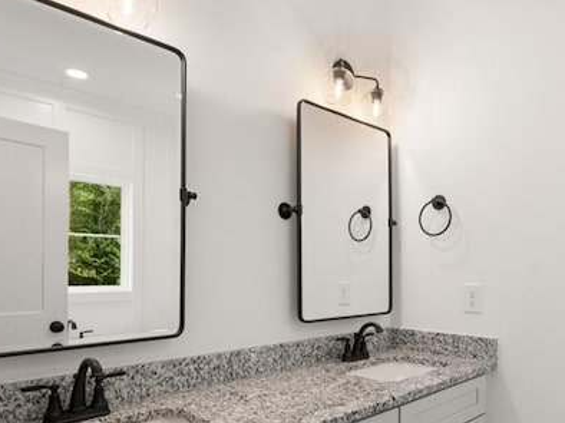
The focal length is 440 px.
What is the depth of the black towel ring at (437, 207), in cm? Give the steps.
Edge pixels: (436, 195), (435, 237)
Actual size ≈ 19.5 cm
Size in the image = √((436 − 435)² + (237 − 195)²) = 42 px
Distance from the camera = focal length × actual size ÷ size in the image = 440 × 19.5 ÷ 42 = 204.3 cm
